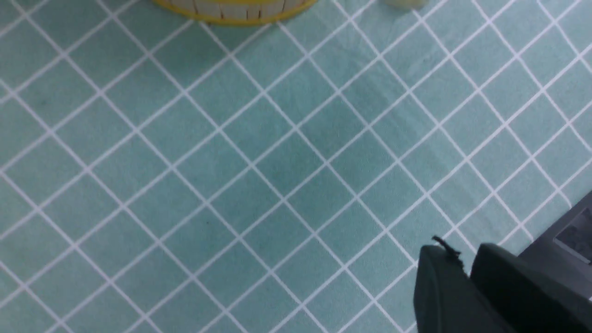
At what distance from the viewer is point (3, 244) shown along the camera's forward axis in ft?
1.04

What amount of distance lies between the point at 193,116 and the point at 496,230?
0.917ft

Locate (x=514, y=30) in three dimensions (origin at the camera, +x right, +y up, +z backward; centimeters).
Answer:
(18.9, 12.5, -36.9)

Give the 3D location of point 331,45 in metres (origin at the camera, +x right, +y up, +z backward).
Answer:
(0.027, 0.105, -0.347)

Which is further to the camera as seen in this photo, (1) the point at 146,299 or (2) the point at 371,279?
(2) the point at 371,279

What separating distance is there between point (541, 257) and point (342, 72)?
24.7 centimetres

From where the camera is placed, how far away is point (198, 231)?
0.34 meters

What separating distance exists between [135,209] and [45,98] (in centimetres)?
10.7

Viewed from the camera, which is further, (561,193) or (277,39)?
(561,193)

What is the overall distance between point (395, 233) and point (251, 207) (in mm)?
126

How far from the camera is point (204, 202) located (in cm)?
33.6

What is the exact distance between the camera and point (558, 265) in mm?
385

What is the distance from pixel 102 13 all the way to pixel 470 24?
30.2cm

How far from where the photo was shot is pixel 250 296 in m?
0.34

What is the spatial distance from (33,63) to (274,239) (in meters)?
0.23

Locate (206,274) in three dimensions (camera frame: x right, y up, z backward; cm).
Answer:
(-7.5, -8.3, -33.7)

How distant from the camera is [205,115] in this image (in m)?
0.34

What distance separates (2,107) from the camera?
0.31m

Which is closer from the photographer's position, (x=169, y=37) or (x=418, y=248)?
(x=169, y=37)

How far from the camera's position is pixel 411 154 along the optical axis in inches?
14.15

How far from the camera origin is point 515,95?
0.37m
